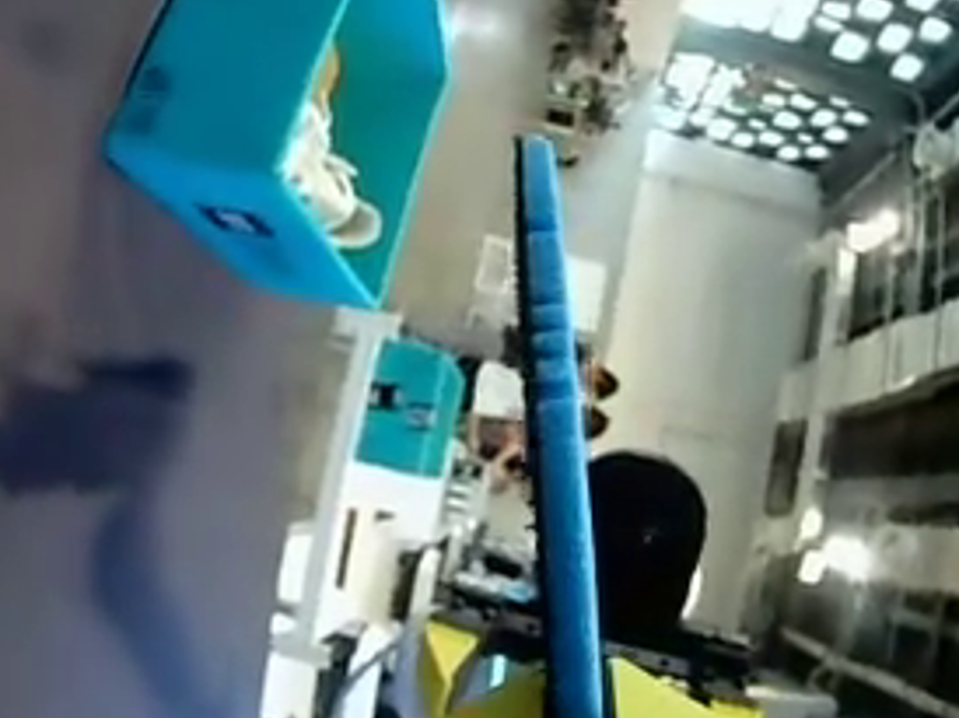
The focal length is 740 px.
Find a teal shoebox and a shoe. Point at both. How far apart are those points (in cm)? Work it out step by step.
Teal shoebox: pixel (418, 397), depth ~ 161.1 cm
Shoe: pixel (323, 180), depth ~ 58.2 cm
Difference in the image plane ~ 25.4 cm
Depth difference = 161.1 - 58.2 = 102.9 cm
Distance = sqrt(difference in the image plane**2 + depth difference**2) = sqrt(25.4**2 + 102.9**2) = 106.0 cm
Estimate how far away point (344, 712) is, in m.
3.569
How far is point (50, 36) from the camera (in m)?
0.307
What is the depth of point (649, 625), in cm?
31.8
